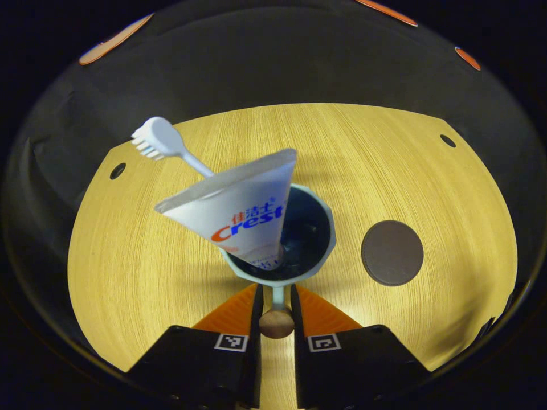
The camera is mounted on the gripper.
<question>depth of the spot at pixel column 247, row 290
Tell me briefly.</question>
<answer>Its depth is about 0.135 meters.</answer>
<question>What's the extra depth of the spot at pixel column 125, row 234 beyond the worktop at column 135, row 274? Tell me briefly.</question>
<answer>By about 0.038 meters.</answer>
<question>Does the spot at pixel column 241, row 143 or the spot at pixel column 421, row 244 sit farther from the camera? Tell me briefly.</question>
<answer>The farther one is the spot at pixel column 241, row 143.</answer>
<question>The spot at pixel column 138, row 102 — depth? Tell me briefly.</question>
<answer>I'd estimate 0.284 meters.</answer>
<question>Depth of the spot at pixel column 134, row 115 from the viewer? Tell me briefly.</question>
<answer>The spot at pixel column 134, row 115 sits about 0.321 meters away.</answer>
<question>From this vantage point, how far off is the spot at pixel column 245, row 329? Tell me briefly.</question>
<answer>The camera is 0.080 meters from the spot at pixel column 245, row 329.</answer>
